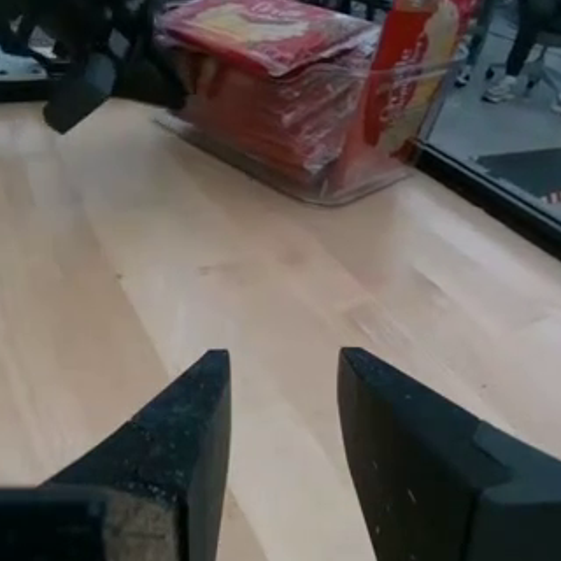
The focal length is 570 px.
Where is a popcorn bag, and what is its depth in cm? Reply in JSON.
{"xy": [312, 85], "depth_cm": 38.9}
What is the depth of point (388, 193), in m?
0.46
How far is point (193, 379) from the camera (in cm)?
8.9
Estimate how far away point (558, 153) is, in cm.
301.4
